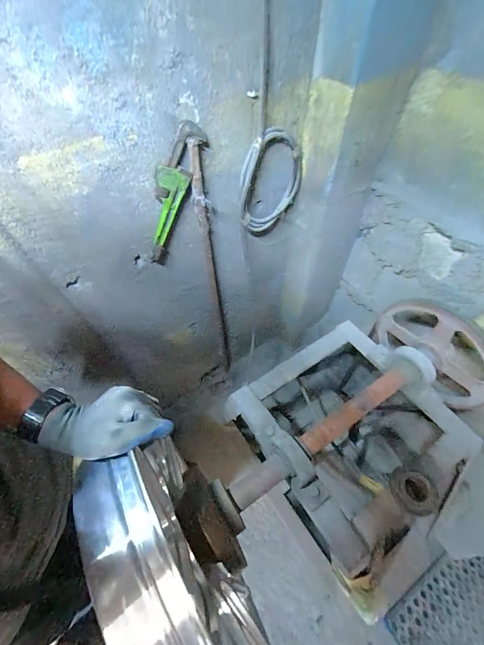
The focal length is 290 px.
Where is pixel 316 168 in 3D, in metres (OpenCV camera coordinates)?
(0.178, -0.368, 0.703)

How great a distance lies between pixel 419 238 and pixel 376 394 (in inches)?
17.60

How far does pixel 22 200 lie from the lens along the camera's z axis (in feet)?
1.552

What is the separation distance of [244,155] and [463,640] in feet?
4.728

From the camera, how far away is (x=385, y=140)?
71.6 cm

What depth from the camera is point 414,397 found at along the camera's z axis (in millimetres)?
659

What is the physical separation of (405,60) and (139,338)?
0.931 meters

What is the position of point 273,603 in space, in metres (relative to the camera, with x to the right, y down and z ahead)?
(0.102, 0.899, 0.943)

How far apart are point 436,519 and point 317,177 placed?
106.1 centimetres

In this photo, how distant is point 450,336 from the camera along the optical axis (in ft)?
1.979

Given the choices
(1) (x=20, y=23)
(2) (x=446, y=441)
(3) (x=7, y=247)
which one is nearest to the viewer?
(1) (x=20, y=23)

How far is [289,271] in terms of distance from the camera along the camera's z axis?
1.031 meters

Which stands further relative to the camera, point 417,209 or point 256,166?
point 417,209

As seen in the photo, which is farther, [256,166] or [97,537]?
[256,166]

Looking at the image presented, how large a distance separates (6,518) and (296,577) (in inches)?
35.59

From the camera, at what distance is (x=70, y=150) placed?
1.510ft

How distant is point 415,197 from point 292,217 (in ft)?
1.047

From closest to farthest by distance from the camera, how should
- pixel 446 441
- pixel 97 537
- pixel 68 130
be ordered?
1. pixel 97 537
2. pixel 68 130
3. pixel 446 441

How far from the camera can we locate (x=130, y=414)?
36.1 cm

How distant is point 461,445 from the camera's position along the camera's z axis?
0.610m

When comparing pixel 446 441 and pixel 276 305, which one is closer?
pixel 446 441

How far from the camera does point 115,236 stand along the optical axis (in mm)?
609

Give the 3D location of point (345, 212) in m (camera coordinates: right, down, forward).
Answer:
(0.292, -0.309, 0.828)
